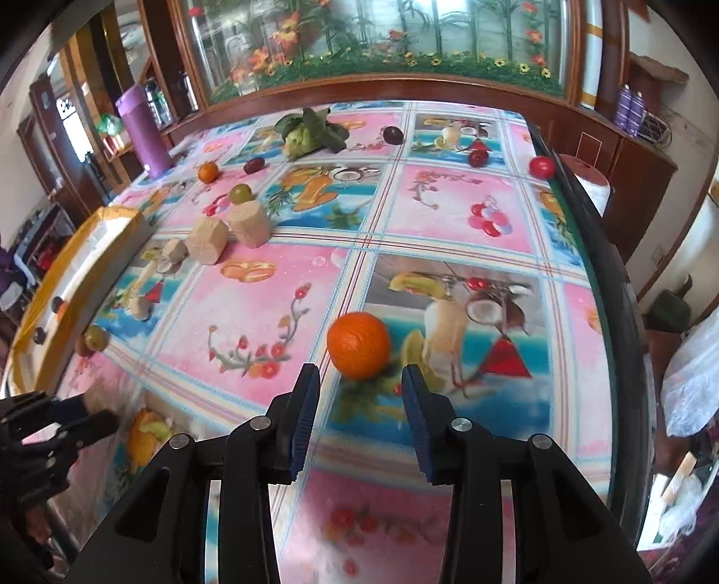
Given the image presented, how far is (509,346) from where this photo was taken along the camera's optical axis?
145mm

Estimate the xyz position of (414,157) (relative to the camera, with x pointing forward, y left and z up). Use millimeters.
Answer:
(293, -68, 169)

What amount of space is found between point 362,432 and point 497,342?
0.093 m

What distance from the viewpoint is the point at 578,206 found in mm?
207

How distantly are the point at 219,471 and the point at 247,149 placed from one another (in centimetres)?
46.9

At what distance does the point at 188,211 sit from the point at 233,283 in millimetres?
178

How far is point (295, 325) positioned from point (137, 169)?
7.880 ft

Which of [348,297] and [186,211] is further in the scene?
[186,211]

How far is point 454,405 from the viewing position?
131 millimetres

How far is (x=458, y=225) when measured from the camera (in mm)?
211

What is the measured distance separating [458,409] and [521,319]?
0.073m

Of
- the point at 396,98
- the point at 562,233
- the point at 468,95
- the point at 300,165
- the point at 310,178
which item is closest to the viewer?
the point at 562,233

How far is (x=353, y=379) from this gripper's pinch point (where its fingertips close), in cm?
1.9

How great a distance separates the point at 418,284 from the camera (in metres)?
0.180

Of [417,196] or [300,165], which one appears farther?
[300,165]

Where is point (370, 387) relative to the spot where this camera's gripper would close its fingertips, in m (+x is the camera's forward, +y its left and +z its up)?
(0.014, -0.006, -0.011)

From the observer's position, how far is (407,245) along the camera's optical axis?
0.663 ft

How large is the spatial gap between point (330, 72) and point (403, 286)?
1.226 meters

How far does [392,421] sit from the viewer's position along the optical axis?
0.130 metres

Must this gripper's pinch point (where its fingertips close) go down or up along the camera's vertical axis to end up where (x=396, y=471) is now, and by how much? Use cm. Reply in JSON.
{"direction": "down", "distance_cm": 4.7}

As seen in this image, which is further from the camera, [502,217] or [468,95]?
[468,95]

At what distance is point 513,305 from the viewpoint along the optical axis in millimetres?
161

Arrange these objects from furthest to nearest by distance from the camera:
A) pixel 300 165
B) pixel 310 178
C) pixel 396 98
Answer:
1. pixel 396 98
2. pixel 300 165
3. pixel 310 178

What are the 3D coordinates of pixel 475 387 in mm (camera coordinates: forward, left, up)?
(134, -64, -47)

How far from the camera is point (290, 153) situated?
1.010ft

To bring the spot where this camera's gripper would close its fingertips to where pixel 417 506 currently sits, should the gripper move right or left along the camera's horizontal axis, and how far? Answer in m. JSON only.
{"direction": "right", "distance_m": 0.028}

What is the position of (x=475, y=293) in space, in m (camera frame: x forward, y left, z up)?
(0.170, -0.077, 0.004)
